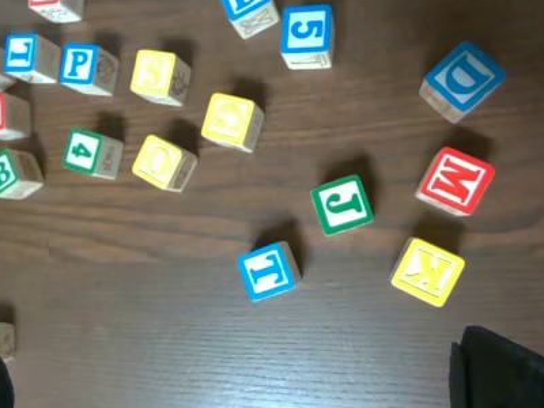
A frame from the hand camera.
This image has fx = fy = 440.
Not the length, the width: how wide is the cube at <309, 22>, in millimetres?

32 millimetres

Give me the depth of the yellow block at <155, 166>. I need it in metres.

0.305 metres

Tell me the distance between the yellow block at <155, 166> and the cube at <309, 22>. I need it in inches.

5.3 inches

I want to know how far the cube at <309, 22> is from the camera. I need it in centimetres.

27.3 centimetres

